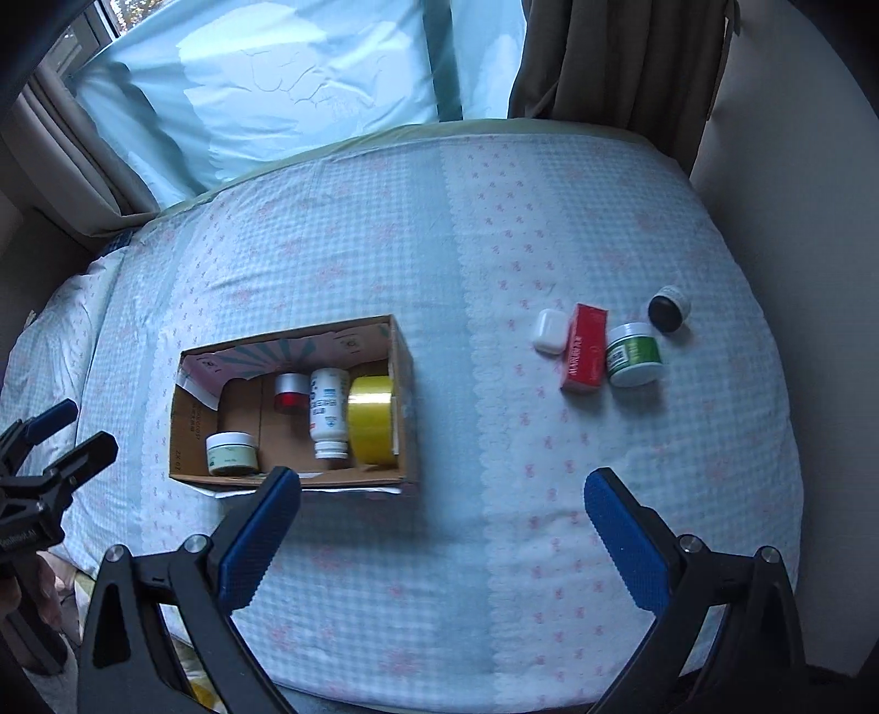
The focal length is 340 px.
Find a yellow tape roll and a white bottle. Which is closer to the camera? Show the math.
Yellow tape roll: pixel (371, 425), depth ~ 31.3 cm
White bottle: pixel (328, 420), depth ~ 36.8 cm
Compare the depths: 31.3 < 36.8
Closer: yellow tape roll
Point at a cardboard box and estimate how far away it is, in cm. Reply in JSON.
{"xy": [587, 338], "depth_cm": 36.9}
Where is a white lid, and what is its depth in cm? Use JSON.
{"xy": [227, 437], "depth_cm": 35.4}
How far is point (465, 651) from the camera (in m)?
0.30
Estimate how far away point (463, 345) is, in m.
0.42
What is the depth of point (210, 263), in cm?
54.6
